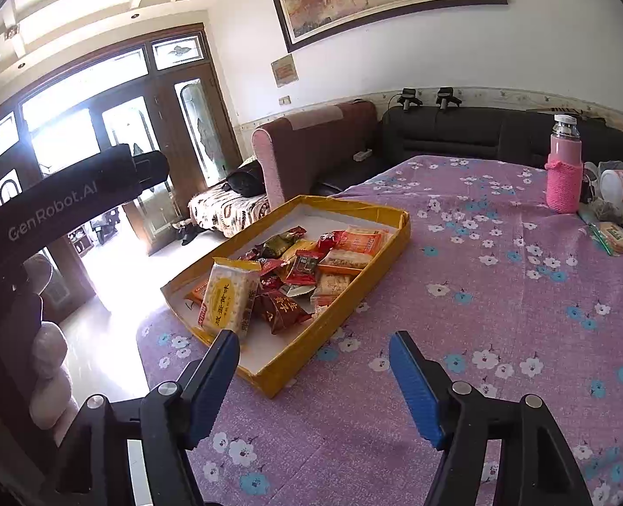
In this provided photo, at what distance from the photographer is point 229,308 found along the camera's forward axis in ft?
0.913

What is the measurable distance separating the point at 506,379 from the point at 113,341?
2.254m

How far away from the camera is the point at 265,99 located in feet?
8.554

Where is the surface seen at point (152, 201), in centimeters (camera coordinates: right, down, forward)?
(-184.1, -61.0, 271.7)

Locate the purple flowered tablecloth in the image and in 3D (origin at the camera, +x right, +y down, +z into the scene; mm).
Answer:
(503, 313), at (208, 63, 234)

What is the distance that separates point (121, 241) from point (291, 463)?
15.536ft

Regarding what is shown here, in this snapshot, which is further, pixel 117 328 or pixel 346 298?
pixel 117 328

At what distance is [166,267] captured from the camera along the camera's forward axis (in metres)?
2.378

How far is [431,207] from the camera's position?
445 mm

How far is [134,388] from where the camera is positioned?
1165 mm

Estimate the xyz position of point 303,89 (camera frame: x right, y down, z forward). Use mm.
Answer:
(-73, -1527, 2199)

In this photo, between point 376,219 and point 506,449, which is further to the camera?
point 376,219

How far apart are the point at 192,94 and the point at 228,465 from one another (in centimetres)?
359.0

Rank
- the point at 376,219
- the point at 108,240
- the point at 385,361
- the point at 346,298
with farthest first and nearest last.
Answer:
1. the point at 108,240
2. the point at 376,219
3. the point at 346,298
4. the point at 385,361

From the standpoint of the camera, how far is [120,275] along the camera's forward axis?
2528mm

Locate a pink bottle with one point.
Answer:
[563,172]

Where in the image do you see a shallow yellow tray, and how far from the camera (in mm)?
(327, 330), 263 mm

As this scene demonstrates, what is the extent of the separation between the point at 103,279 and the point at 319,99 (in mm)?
3098

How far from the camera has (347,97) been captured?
1.953m

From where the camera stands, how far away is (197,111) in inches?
110.36
